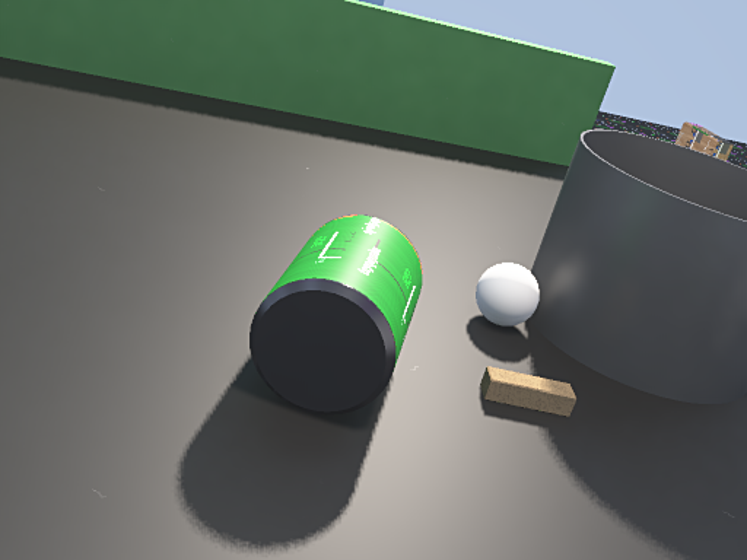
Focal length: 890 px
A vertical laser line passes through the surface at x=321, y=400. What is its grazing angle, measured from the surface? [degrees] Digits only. 0
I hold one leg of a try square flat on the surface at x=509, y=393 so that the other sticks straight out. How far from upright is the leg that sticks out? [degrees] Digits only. 89
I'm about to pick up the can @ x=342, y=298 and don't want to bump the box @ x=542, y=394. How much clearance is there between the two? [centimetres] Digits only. 5.4
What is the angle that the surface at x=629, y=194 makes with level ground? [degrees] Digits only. 89
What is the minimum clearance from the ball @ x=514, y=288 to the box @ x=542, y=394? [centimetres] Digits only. 7.1
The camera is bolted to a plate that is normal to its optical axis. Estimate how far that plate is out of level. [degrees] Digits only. 66
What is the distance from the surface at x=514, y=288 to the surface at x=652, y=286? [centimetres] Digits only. 8.7
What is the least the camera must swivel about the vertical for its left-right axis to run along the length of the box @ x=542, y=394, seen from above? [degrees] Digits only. 3
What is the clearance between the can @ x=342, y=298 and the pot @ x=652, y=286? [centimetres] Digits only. 12.0
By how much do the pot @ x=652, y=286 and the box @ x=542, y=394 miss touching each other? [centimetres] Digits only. 6.2
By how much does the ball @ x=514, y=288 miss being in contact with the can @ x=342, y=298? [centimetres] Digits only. 7.6
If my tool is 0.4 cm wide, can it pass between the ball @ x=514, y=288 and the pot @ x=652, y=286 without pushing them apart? yes
